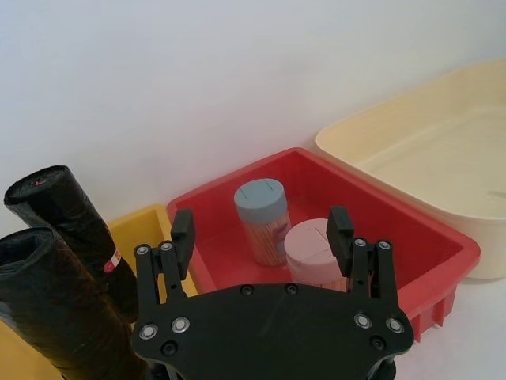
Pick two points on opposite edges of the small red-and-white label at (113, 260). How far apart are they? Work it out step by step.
Physical size ≈ 2.0 cm
Edges: (105, 272), (119, 253)
Apparent size = √((119 − 105)² + (272 − 253)²) = 24 px
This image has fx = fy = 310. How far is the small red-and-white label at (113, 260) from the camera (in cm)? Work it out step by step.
Depth = focal length × physical size / apparent size = 310 × 2.0 / 24 = 25.8 cm
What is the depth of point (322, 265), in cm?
21.5
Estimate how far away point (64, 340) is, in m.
0.17
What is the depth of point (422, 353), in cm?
23.4
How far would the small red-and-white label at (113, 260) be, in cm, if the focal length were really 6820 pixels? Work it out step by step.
Depth = focal length × physical size / apparent size = 6820 × 2.0 / 24 = 568.3 cm
